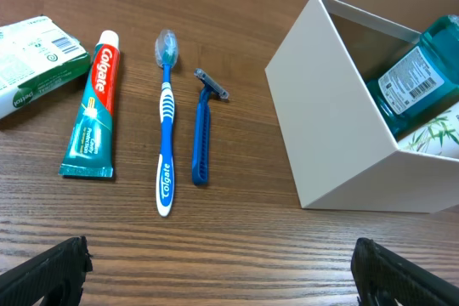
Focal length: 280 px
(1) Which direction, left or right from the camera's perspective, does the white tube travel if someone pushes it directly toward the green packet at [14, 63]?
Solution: Left
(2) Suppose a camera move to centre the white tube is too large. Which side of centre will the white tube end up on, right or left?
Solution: Left
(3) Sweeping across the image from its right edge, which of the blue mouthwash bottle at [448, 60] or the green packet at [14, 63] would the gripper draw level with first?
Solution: The blue mouthwash bottle
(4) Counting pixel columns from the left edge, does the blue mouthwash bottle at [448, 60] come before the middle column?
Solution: No
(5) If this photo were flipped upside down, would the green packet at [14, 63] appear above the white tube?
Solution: No
